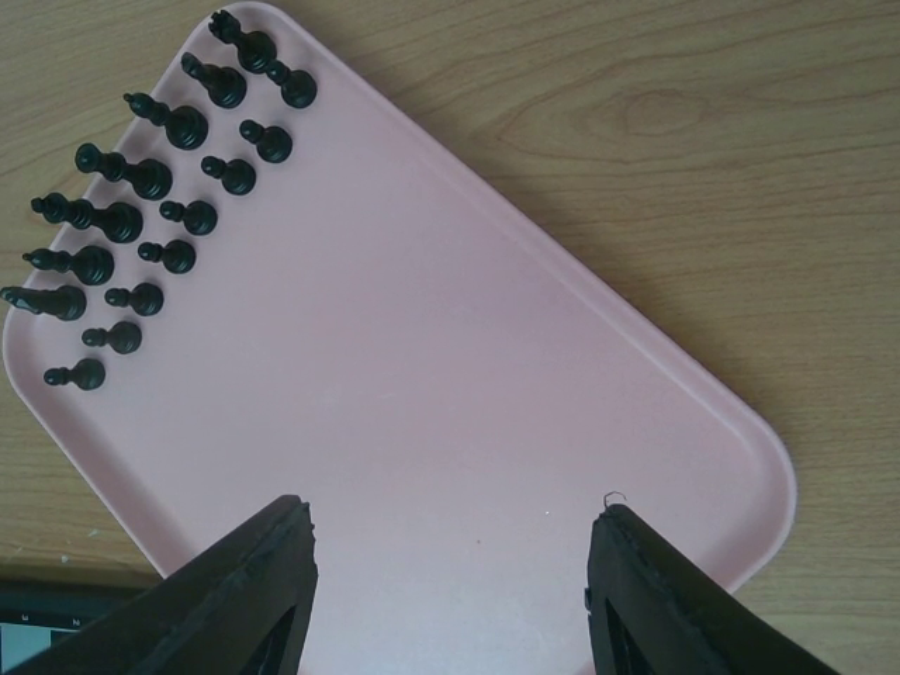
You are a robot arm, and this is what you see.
my fingertips and the pink rounded tray located at 376,348: how far apart?
1. 41.1 cm 2. 14.1 cm 3. 24.0 cm

2

